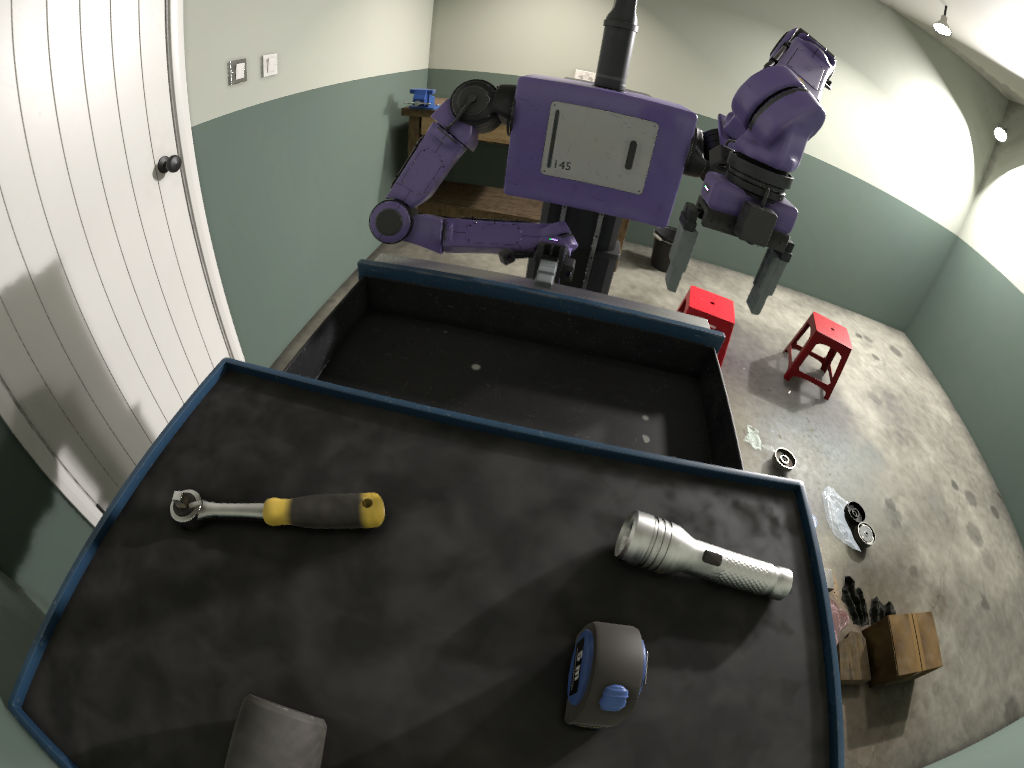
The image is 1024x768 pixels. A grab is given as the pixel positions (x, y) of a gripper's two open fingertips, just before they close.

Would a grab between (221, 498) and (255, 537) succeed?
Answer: Yes

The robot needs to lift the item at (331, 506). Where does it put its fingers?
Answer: [[268, 539], [276, 495]]

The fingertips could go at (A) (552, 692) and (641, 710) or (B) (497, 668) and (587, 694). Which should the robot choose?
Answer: A

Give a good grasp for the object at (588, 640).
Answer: [[559, 669], [649, 679]]

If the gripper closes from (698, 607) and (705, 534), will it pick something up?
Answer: Yes

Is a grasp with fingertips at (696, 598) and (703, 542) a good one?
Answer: Yes

